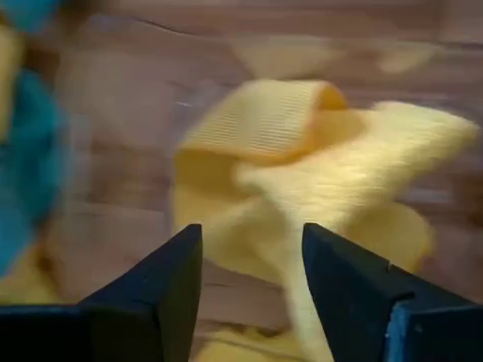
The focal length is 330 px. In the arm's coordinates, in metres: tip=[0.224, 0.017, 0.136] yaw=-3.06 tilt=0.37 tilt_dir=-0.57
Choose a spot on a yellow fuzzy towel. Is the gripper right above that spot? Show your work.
Yellow fuzzy towel: at (291, 160)
Going straight down, the gripper lands at: (286, 196)
Offset right in the image: about 0.001 m
Offset up in the image: about 0.019 m
Image right, in the arm's axes = (cos(yaw), sin(yaw)) = (cos(-3.06), sin(-3.06)) = (-0.997, -0.082)
Image up, in the arm's axes = (-sin(yaw), cos(yaw)) = (0.082, -0.997)
Move = offset right * image right + offset up * image up = 0.001 * (-0.997, -0.082) + 0.019 * (0.082, -0.997) = (0.001, -0.019) m
Target = tip + move = (0.224, 0.017) + (0.001, -0.019) = (0.225, -0.002) m
Length of the move = sqrt(0.001^2 + (-0.019)^2) = 0.019 m
Lined up (within 0.02 m)? 0.019 < 0.02, so yes
